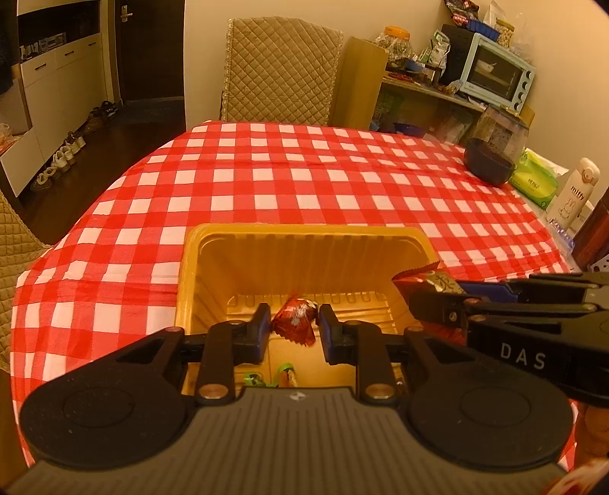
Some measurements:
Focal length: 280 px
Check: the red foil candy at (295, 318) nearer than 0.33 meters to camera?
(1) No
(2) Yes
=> 2
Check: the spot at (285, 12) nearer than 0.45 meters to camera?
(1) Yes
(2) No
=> 2
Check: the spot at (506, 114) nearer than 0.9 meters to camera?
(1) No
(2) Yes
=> 2
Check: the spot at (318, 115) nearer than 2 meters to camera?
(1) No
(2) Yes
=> 2
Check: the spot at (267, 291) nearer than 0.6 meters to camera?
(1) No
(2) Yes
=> 2
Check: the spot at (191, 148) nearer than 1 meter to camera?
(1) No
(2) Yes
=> 2
